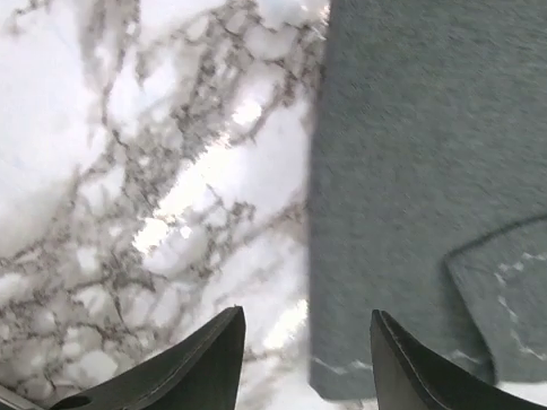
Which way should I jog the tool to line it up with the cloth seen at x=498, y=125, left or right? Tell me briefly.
Right, I think.
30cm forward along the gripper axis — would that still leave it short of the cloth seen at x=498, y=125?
Nope
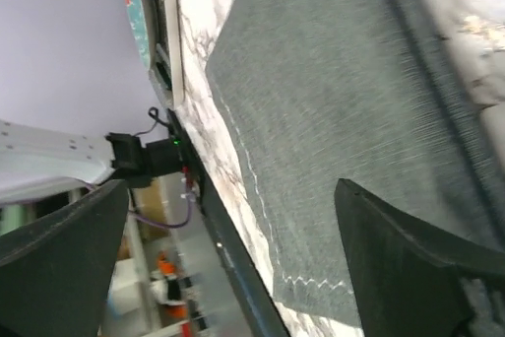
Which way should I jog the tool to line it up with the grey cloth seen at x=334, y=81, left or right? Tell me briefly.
Right, I think.
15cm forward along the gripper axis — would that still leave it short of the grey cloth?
Nope
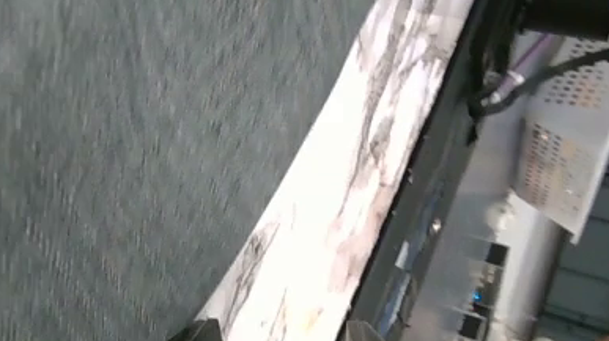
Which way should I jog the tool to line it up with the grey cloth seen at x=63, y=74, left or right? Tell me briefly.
Left, I think.
